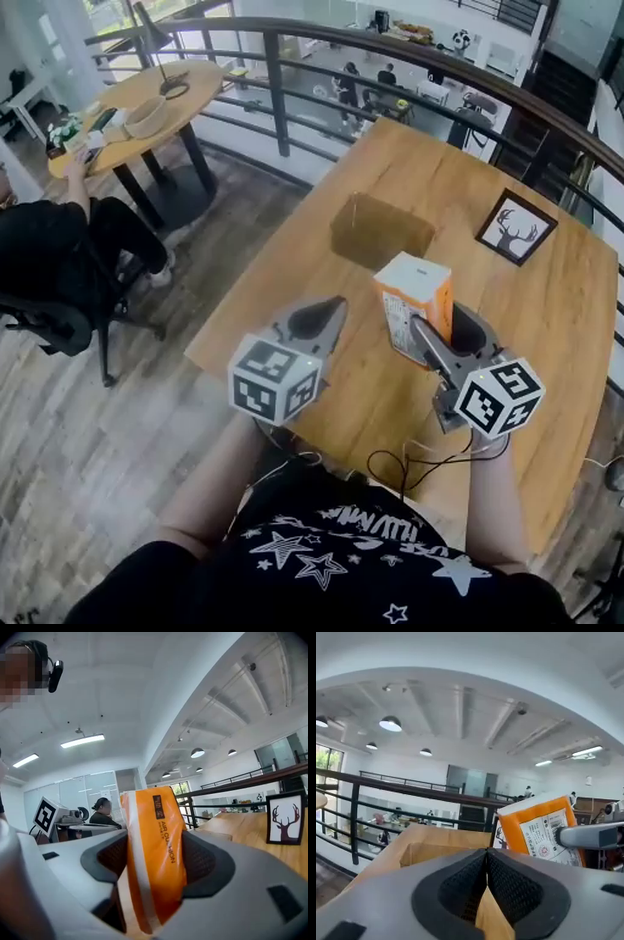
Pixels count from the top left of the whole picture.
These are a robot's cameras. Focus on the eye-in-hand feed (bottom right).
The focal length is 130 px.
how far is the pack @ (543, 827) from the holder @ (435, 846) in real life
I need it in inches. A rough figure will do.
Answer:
approximately 15 inches
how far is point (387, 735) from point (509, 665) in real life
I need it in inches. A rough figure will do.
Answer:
approximately 276 inches
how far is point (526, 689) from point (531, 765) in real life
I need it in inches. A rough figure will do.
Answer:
approximately 247 inches
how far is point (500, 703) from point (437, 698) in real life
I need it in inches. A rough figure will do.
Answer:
approximately 81 inches
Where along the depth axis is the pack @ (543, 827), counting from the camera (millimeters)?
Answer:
approximately 136 millimeters
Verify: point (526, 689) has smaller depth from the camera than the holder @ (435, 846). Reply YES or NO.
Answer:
NO
